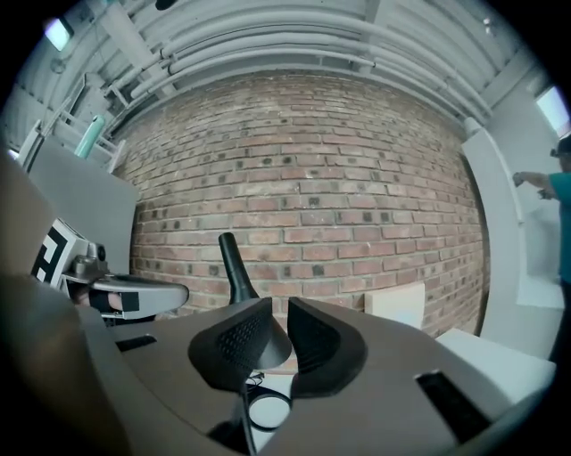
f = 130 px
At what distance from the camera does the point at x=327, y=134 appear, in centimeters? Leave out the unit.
51.2

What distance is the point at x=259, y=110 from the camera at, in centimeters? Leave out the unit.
55.0

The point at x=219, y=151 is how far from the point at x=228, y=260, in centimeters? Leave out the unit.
49.5

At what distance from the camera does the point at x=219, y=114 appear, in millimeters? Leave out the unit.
563

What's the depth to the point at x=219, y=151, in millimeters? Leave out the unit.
515

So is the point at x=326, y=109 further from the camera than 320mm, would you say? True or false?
True

